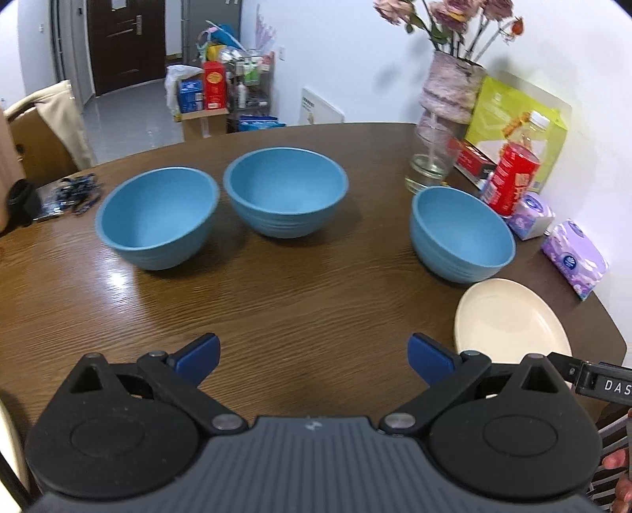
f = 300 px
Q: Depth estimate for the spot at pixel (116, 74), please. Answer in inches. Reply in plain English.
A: From where the picture was taken, the spot at pixel (116, 74) is about 119.3 in away.
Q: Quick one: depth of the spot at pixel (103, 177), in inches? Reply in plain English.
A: The distance between the lens and the spot at pixel (103, 177) is 17.9 in.
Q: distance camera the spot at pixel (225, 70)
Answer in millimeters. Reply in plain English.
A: Relative to the camera, the spot at pixel (225, 70) sits at a depth of 1520 mm.
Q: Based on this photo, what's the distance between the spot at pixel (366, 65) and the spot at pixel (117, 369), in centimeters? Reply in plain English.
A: The spot at pixel (366, 65) and the spot at pixel (117, 369) sit about 116.2 cm from each other.
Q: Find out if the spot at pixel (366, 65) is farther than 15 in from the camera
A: Yes
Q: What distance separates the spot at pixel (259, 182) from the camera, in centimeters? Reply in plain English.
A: Relative to the camera, the spot at pixel (259, 182) sits at a depth of 41.1 cm.
